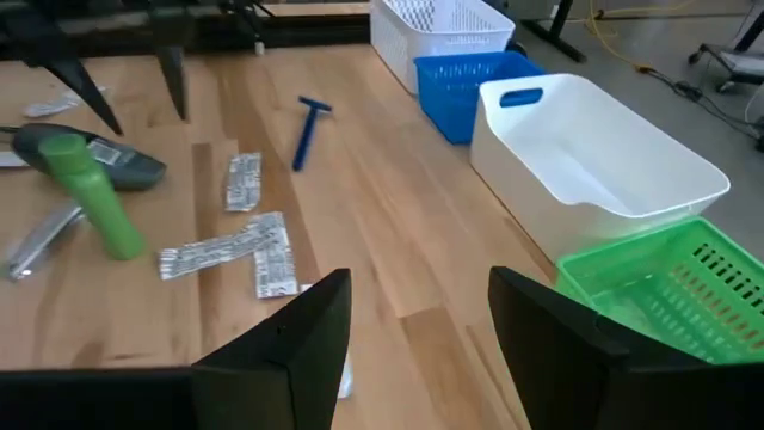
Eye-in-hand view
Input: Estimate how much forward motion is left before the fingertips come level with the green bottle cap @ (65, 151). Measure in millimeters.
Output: 134 mm
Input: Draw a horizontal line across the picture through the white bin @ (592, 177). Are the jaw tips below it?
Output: yes
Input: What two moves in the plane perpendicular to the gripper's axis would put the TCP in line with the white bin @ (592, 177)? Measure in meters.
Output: 0.213 m right; 0.055 m down
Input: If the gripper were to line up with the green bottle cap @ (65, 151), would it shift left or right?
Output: left
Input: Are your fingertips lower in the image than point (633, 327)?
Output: no
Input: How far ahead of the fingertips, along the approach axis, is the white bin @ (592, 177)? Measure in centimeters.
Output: 31.8 cm
